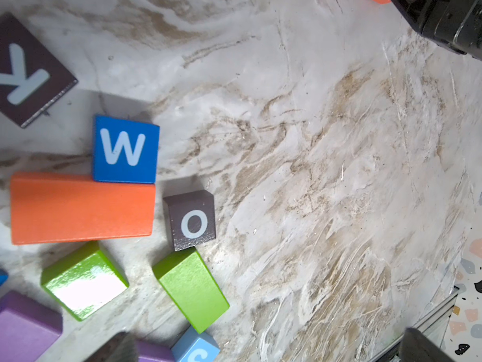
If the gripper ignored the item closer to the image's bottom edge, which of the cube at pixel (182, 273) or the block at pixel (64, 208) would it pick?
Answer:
the block
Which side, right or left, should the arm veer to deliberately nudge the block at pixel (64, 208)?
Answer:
left
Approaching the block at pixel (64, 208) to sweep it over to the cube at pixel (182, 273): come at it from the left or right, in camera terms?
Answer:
left
